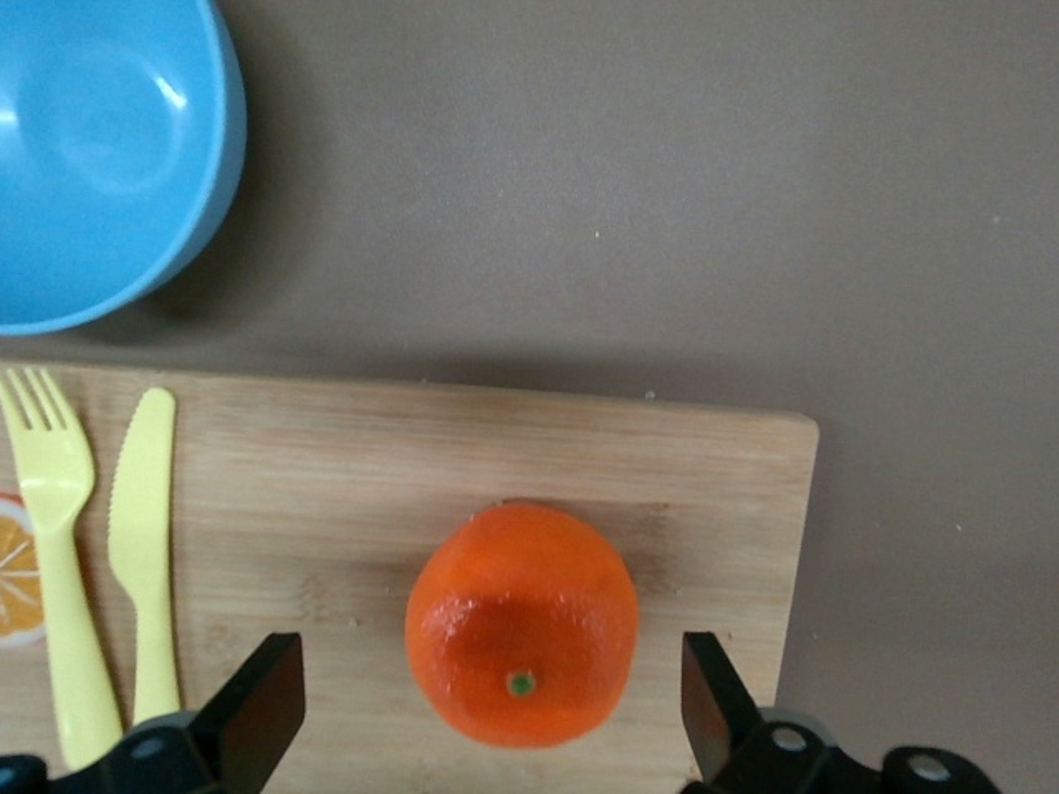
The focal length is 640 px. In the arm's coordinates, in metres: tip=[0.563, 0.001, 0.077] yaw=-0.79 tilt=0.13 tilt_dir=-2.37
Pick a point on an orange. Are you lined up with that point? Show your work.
Orange: at (522, 626)
Spot straight below the gripper: (499, 605)
Error right in the image ~ 0.006 m
Error up in the image ~ -0.006 m
Image right, in the arm's axes = (cos(yaw), sin(yaw)) = (cos(-0.79), sin(-0.79)) = (0.704, -0.710)
Image up, in the arm's axes = (-sin(yaw), cos(yaw)) = (0.710, 0.704)
Move = error right * image right + error up * image up = 0.006 * (0.704, -0.710) + (-0.006) * (0.710, 0.704) = (0.000, -0.008) m
Goal = tip + move = (0.563, 0.001) + (0.000, -0.008) = (0.563, -0.007) m
Length of the move = sqrt(0.000**2 + (-0.008)**2) = 0.008 m
Lined up (within 0.02 m)? 0.008 < 0.02, so yes
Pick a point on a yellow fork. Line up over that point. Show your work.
Yellow fork: at (58, 546)
Spot straight below the gripper: (499, 605)
Error right in the image ~ -0.158 m
Error up in the image ~ 0.001 m
Image right, in the arm's axes = (cos(yaw), sin(yaw)) = (cos(-0.79), sin(-0.79)) = (0.704, -0.710)
Image up, in the arm's axes = (-sin(yaw), cos(yaw)) = (0.710, 0.704)
Move = error right * image right + error up * image up = -0.158 * (0.704, -0.710) + 0.001 * (0.710, 0.704) = (-0.111, 0.113) m
Goal = tip + move = (0.563, 0.001) + (-0.111, 0.113) = (0.452, 0.114) m
Length of the move = sqrt((-0.111)**2 + 0.113**2) = 0.158 m
Lined up before the move (within 0.02 m)? 0.158 >= 0.02, so no
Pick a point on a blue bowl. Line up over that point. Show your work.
Blue bowl: at (93, 149)
Spot straight below the gripper: (499, 605)
Error right in the image ~ -0.134 m
Error up in the image ~ 0.135 m
Image right, in the arm's axes = (cos(yaw), sin(yaw)) = (cos(-0.79), sin(-0.79)) = (0.704, -0.710)
Image up, in the arm's axes = (-sin(yaw), cos(yaw)) = (0.710, 0.704)
Move = error right * image right + error up * image up = -0.134 * (0.704, -0.710) + 0.135 * (0.710, 0.704) = (0.002, 0.190) m
Goal = tip + move = (0.563, 0.001) + (0.002, 0.190) = (0.565, 0.191) m
Length of the move = sqrt(0.002**2 + 0.190**2) = 0.190 m
Lined up before the move (within 0.02 m)? 0.190 >= 0.02, so no
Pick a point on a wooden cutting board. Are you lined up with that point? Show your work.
Wooden cutting board: at (331, 497)
Spot straight below the gripper: (499, 605)
Error right in the image ~ -0.062 m
Error up in the image ~ 0.014 m
Image right, in the arm's axes = (cos(yaw), sin(yaw)) = (cos(-0.79), sin(-0.79)) = (0.704, -0.710)
Image up, in the arm's axes = (-sin(yaw), cos(yaw)) = (0.710, 0.704)
Move = error right * image right + error up * image up = -0.062 * (0.704, -0.710) + 0.014 * (0.710, 0.704) = (-0.034, 0.054) m
Goal = tip + move = (0.563, 0.001) + (-0.034, 0.054) = (0.529, 0.055) m
Length of the move = sqrt((-0.034)**2 + 0.054**2) = 0.064 m
Lined up (within 0.02 m)? 0.064 >= 0.02, so no
